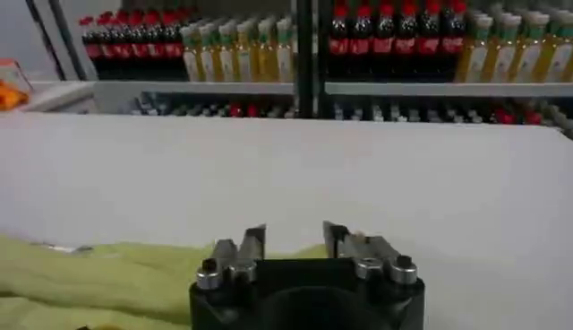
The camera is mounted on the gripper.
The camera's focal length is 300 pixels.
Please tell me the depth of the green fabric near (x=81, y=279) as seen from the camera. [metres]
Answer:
0.276m
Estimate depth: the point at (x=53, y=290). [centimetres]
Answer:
26.7cm
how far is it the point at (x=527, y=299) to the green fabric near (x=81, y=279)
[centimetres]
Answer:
39.8cm
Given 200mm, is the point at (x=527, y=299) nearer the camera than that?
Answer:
nope
